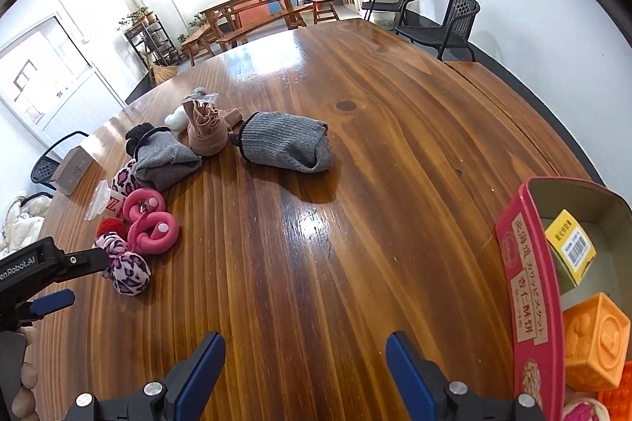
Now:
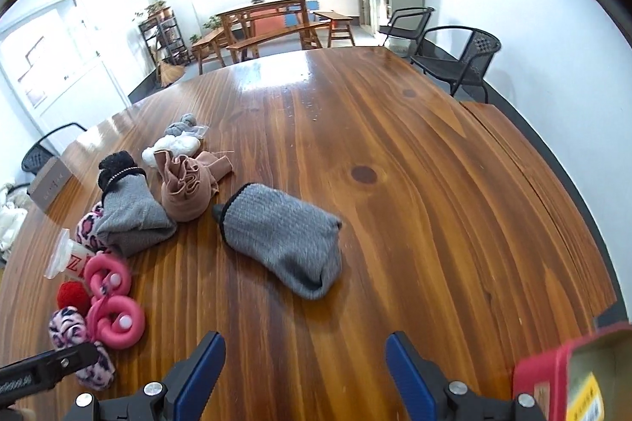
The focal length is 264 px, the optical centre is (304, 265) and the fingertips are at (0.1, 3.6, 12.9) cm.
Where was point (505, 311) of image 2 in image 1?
[476, 182]
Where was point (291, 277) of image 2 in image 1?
[294, 159]
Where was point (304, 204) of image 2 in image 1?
[298, 116]
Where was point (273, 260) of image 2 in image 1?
[279, 151]
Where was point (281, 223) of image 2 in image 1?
[283, 127]
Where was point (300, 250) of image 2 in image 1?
[298, 139]
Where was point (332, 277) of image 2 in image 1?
[325, 160]
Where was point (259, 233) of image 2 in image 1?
[268, 137]
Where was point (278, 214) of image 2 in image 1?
[281, 122]
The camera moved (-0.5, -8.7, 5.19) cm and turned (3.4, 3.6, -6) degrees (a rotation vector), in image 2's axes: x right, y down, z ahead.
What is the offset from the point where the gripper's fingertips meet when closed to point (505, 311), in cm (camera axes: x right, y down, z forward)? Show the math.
Match in image 1: (476, 182)
Lens distortion: too large to triangulate
Depth by eye ≈ 16.5 cm
Right of the camera ≈ 16.3 cm
Down from the camera ≈ 3.7 cm
Offset = (right, down, depth) - fingertips = (16.3, 3.7, 16.5) - (0.1, 3.6, 12.9) = (16.2, 0.1, 3.6) cm
Between the fingers? no
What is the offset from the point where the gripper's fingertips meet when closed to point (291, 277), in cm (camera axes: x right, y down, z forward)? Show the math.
Match in image 1: (294, 159)
Lens distortion: too large to triangulate
Depth by eye ≈ 16.5 cm
Right of the camera = (x - centre x) · depth / focal length = (291 - 304) · 16.5 / 264 = -0.8 cm
Down from the camera = (y - centre y) · depth / focal length = (277 - 265) · 16.5 / 264 = 0.8 cm
Offset = (right, down, depth) - fingertips = (-0.8, 0.8, 16.5) - (0.1, 3.6, 12.9) = (-0.9, -2.8, 3.6) cm
Between the fingers? no
